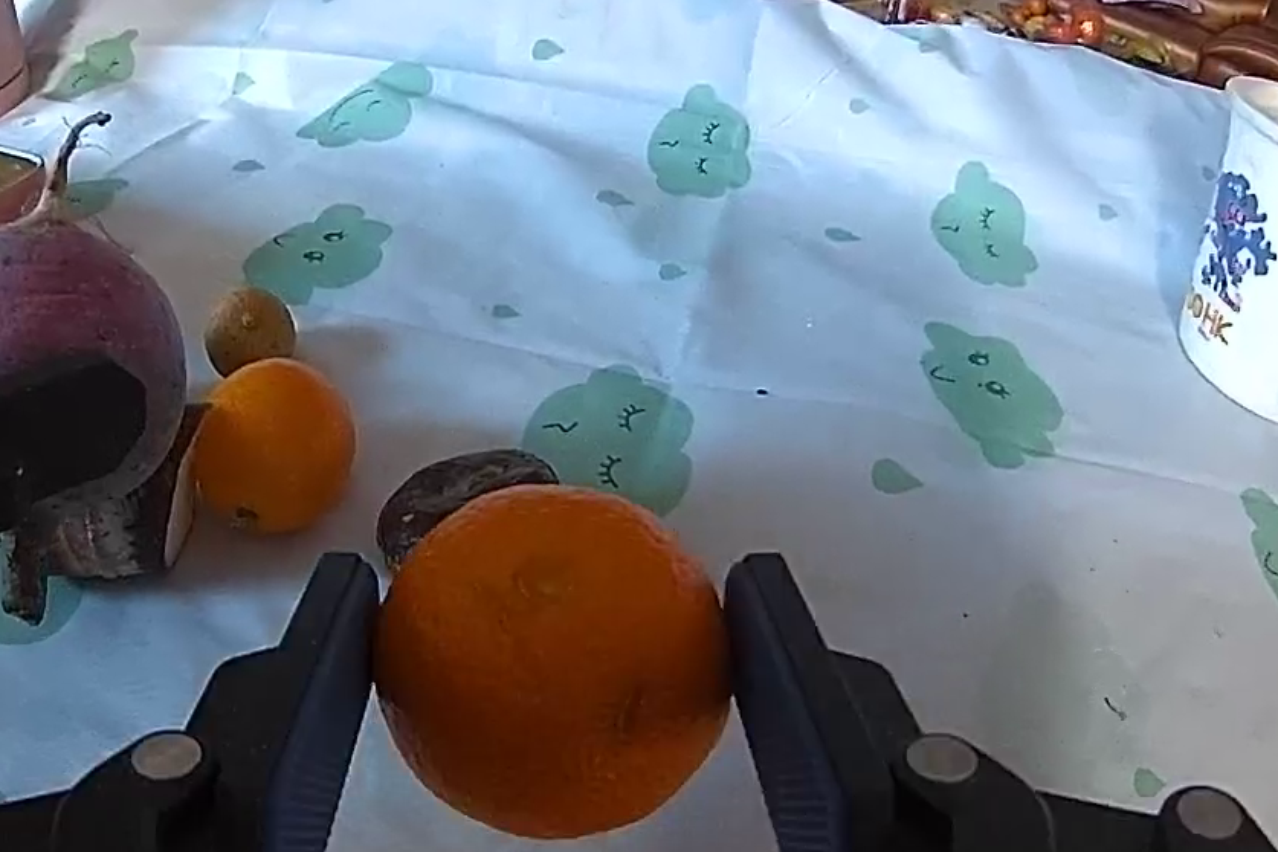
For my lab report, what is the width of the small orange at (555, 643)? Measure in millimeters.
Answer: Approximately 43 millimeters.
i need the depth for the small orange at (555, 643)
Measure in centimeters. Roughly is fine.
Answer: Approximately 10 centimeters.
